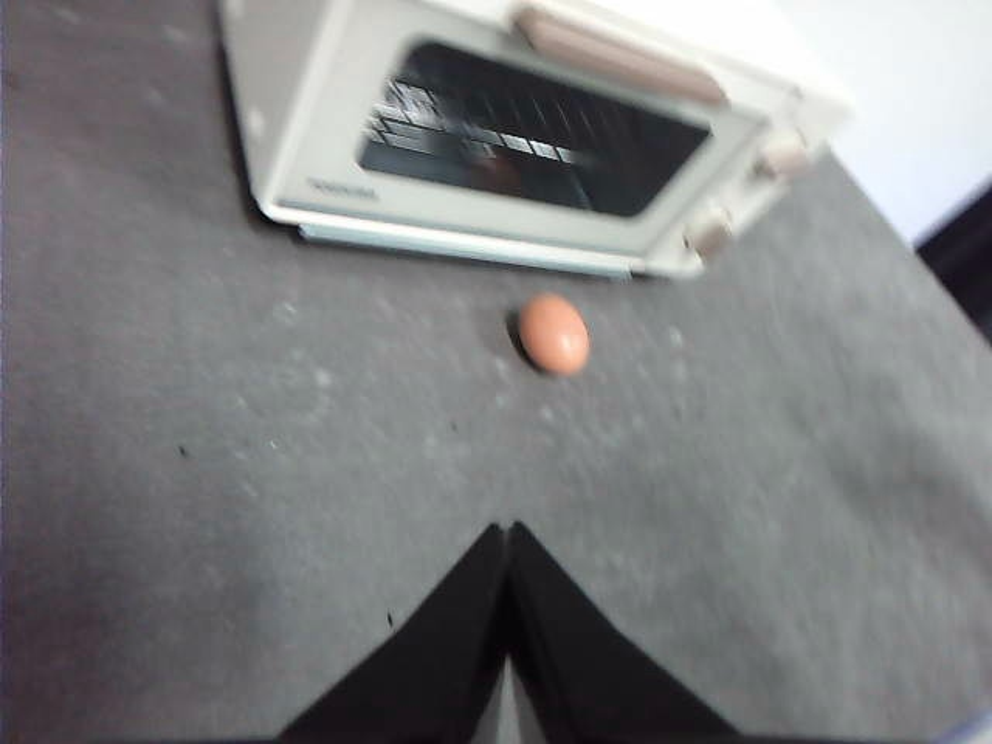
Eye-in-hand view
How close are the fingertips to the egg, distance-wise in centimetres?
Answer: 34.9cm
